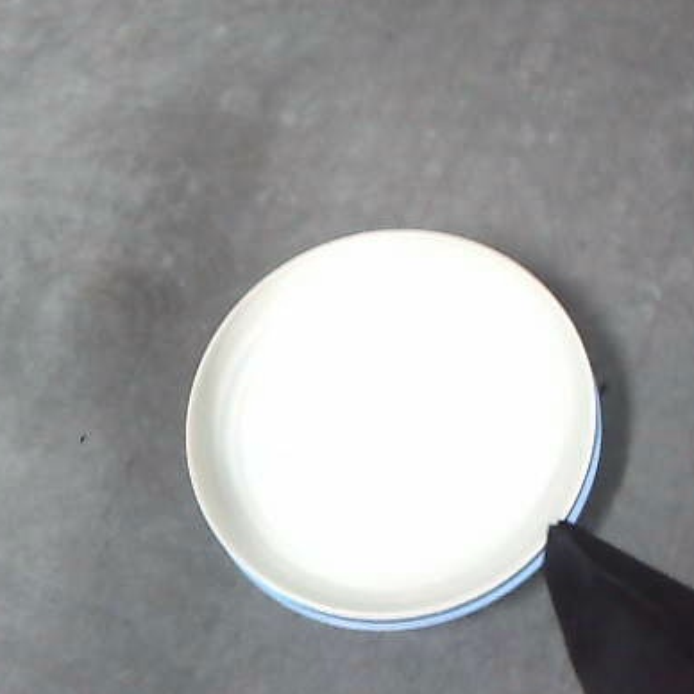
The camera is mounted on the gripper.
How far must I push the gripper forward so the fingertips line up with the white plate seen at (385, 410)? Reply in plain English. To be level with the white plate seen at (385, 410), the gripper must still advance 11.2 in.
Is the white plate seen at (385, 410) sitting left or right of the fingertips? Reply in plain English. Horizontally, the white plate seen at (385, 410) is offset from the gripper to the right.
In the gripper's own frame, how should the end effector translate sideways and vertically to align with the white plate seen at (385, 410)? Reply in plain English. The alignment correction needed for the white plate seen at (385, 410) in the tool frame is 2.8 in to the right and 4.3 in down.
